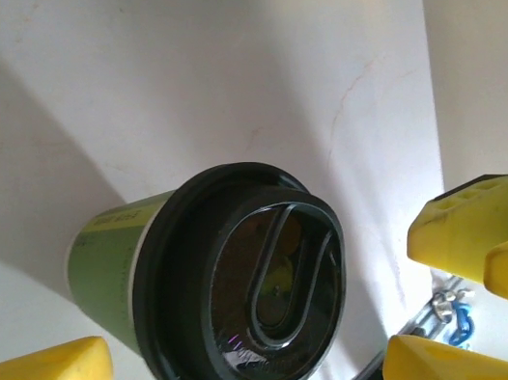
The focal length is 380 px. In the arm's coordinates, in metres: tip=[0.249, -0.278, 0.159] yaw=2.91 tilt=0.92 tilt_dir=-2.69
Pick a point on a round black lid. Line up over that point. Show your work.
Round black lid: at (239, 289)
Where the gripper would land: (194, 341)
Error right in the picture ≈ 0.014 m
Error up in the picture ≈ 0.015 m
Picture right, in the arm's axes = (cos(yaw), sin(yaw)) = (cos(2.91), sin(2.91)) = (-0.973, 0.230)
Picture up, in the arm's axes = (-sin(yaw), cos(yaw)) = (-0.230, -0.973)
Move = error right × picture right + error up × picture up = 0.014 × (-0.973, 0.230) + 0.015 × (-0.230, -0.973) = (-0.017, -0.011) m
New position = tip + move = (0.249, -0.278) + (-0.017, -0.011) = (0.232, -0.289) m
Distance to move = √((-0.017)² + (-0.011)²) = 0.02025 m
Lined up to begin with (within 0.02 m)? 0.02025 ≥ 0.02, so no
